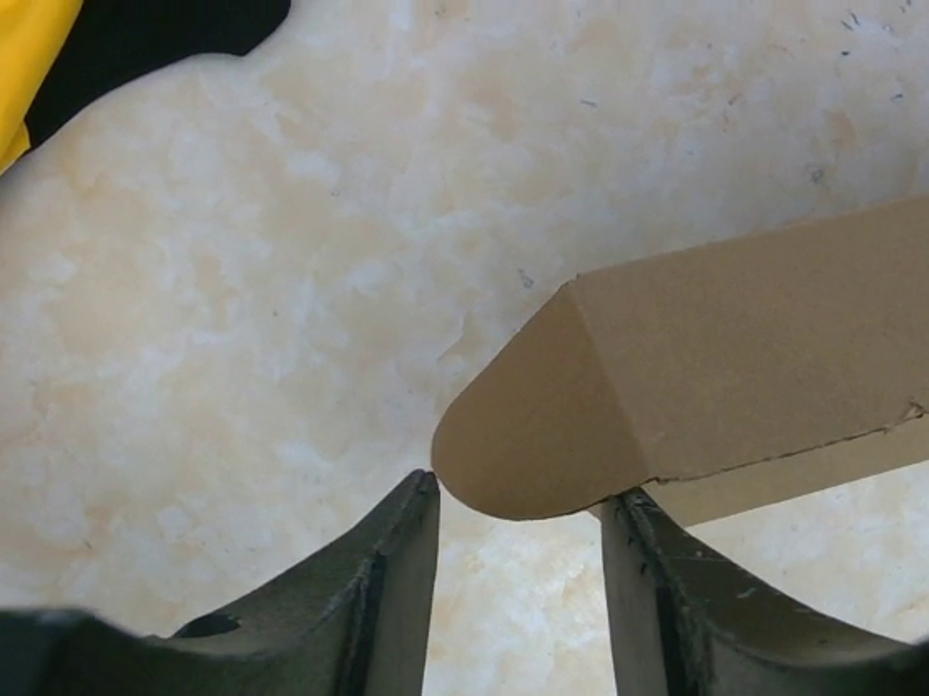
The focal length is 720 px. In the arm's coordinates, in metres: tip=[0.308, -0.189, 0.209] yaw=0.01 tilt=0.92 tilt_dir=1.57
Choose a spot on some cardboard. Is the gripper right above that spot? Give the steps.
Cardboard: pixel (738, 372)
Where the gripper would land: (517, 485)
Gap right in the image ≈ 0.048 m
Gap up in the image ≈ 0.026 m
Image right, in the arm's axes = (cos(yaw), sin(yaw)) = (cos(0.01), sin(0.01)) = (1.000, 0.010)
Image up, in the arm's axes = (-sin(yaw), cos(yaw)) = (-0.010, 1.000)
Move = gap right × image right + gap up × image up = 0.048 × (1.000, 0.010) + 0.026 × (-0.010, 1.000) = (0.048, 0.026) m
New position = tip + move = (0.308, -0.189) + (0.048, 0.026) = (0.356, -0.163) m
Distance to move = √(0.048² + 0.026²) = 0.055 m
Lined up (within 0.02 m)? 0.055 ≥ 0.02, so no
